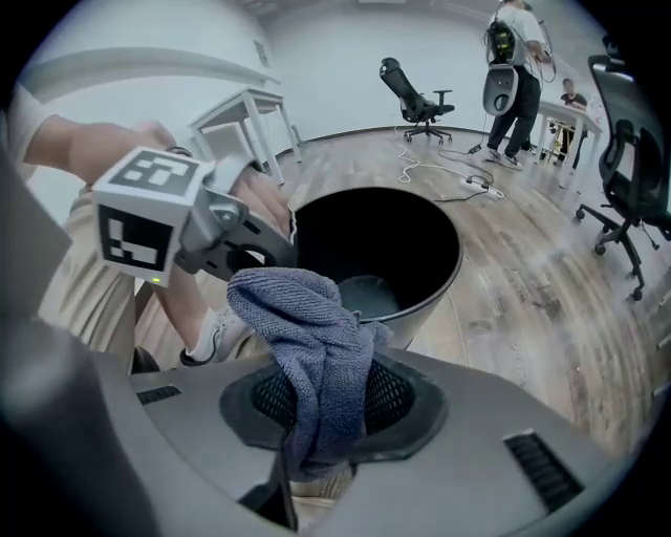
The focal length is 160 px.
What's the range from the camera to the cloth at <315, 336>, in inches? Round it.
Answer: 3
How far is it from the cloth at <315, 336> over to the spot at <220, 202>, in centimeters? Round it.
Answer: 11
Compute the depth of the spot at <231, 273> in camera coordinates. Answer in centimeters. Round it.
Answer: 15
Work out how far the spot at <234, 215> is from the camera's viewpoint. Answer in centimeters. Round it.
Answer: 10
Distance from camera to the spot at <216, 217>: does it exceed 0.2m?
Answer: no
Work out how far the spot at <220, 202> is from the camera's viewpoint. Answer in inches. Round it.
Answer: 4
